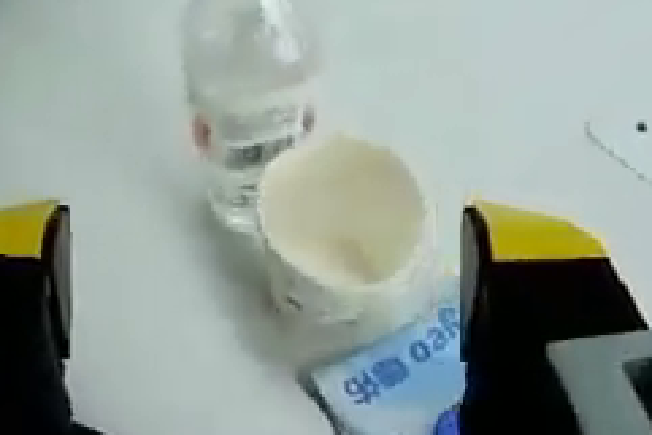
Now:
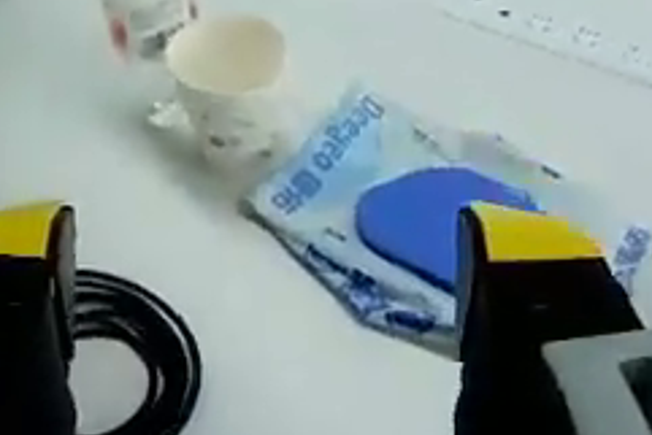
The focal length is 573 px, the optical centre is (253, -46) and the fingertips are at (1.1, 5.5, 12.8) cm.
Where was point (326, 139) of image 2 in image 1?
[433, 324]
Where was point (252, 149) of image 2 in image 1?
[336, 319]
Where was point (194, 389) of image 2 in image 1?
out of view
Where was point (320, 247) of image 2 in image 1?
out of view
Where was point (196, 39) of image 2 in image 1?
[304, 168]
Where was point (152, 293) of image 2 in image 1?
out of view
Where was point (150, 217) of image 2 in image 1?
[186, 355]
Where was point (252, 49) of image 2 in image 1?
[375, 203]
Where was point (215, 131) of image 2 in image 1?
[295, 295]
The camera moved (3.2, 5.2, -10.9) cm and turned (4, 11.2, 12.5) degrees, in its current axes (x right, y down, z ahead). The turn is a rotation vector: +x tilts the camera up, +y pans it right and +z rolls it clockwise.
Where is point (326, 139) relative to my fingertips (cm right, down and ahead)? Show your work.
In image 1: (433, 324)
Lens distortion: too large to triangulate
Depth ~ 31.4 cm
Right of the camera ~ 4.1 cm
Down from the camera ~ 10.6 cm
Offset = (right, down, depth) - fingertips = (4.1, 10.6, 31.4) - (1.1, 5.5, 12.8) = (3.0, 5.1, 18.6) cm
Between the fingers? no
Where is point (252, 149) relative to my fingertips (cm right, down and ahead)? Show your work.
In image 1: (336, 319)
Lens distortion: too large to triangulate
Depth ~ 31.2 cm
Right of the camera ~ 0.0 cm
Down from the camera ~ 11.1 cm
Offset = (right, down, depth) - fingertips = (0.0, 11.1, 31.2) - (1.1, 5.5, 12.8) = (-1.1, 5.6, 18.4) cm
Between the fingers? no
